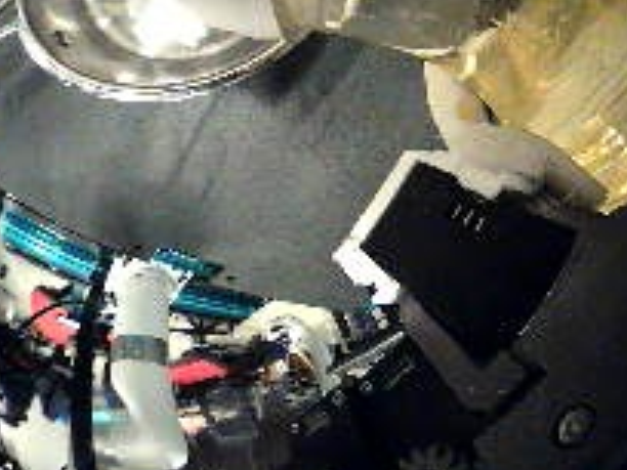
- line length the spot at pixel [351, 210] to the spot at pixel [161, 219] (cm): 22.6
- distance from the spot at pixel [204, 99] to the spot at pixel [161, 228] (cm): 14.9
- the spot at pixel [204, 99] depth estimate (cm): 16.0
